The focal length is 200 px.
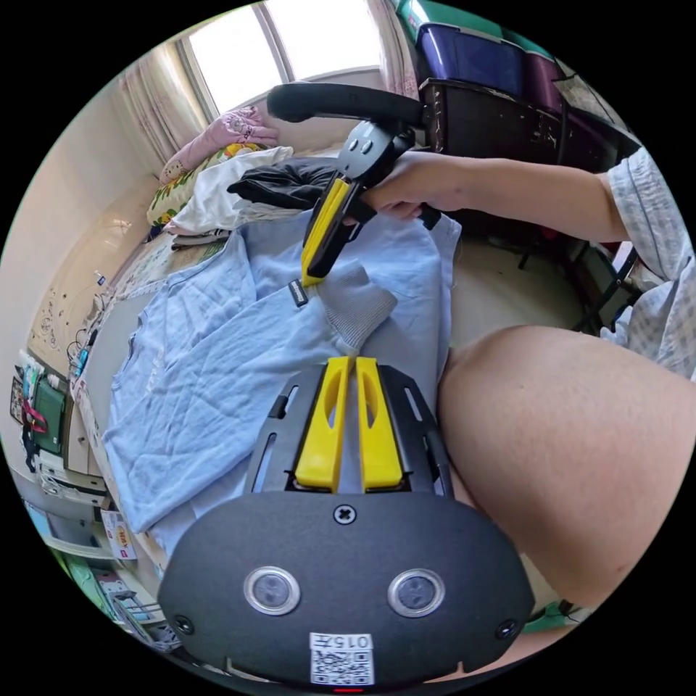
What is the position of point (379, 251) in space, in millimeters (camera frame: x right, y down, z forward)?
(37, -137, 247)

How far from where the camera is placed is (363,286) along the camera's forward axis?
20.1 cm

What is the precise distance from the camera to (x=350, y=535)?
40 millimetres

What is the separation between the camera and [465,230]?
0.880m

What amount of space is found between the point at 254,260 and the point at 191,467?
0.993 ft

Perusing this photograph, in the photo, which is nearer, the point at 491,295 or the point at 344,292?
the point at 344,292

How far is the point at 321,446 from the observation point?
2.78 inches

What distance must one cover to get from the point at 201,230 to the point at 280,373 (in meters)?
0.525

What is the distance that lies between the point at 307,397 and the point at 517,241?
4.460 feet

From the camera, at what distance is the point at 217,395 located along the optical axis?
17.4 cm

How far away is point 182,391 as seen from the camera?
184 millimetres

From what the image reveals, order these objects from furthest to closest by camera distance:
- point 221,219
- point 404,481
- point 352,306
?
point 221,219 → point 352,306 → point 404,481

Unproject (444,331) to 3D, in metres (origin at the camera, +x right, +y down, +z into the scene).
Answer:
(0.101, -0.025, 0.205)

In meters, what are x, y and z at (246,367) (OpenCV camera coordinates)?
(-0.100, 0.012, 0.178)

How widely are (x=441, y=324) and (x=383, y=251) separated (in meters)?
0.124

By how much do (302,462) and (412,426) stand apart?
45 mm

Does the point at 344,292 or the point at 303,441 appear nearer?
the point at 303,441

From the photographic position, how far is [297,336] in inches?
7.25

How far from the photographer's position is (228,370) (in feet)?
0.591

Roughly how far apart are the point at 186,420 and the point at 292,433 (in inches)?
7.25

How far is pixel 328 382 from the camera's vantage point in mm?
102

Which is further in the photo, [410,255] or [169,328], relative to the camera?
[169,328]

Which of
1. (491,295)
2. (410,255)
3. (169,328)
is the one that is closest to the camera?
(410,255)
